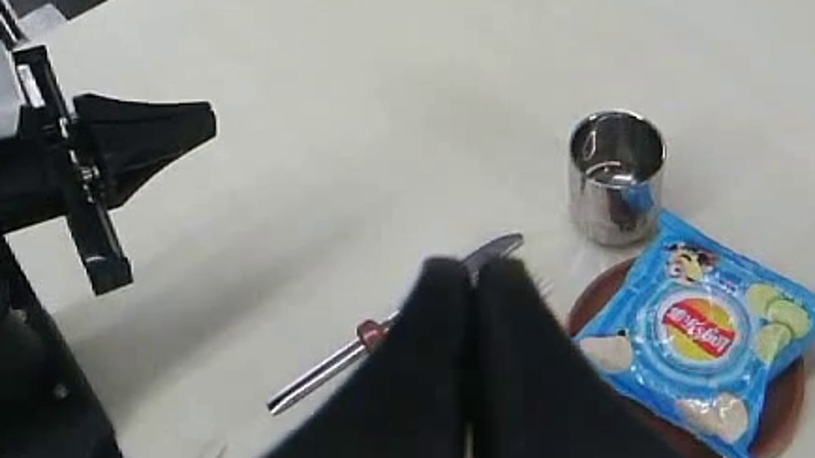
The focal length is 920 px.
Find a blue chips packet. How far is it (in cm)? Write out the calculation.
Location: (701, 325)
Opposite edges: (660, 415), (748, 257)
Apparent span = √((748 − 660)² + (415 − 257)²) = 181 px
Physical span ≈ 11.8 cm
Depth = focal length × physical span / apparent span = 920 × 11.8 / 181 = 60.0 cm
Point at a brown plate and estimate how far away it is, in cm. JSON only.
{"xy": [784, 396], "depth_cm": 58.1}
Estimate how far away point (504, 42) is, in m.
0.824
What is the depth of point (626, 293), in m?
0.606
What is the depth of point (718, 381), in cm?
55.9
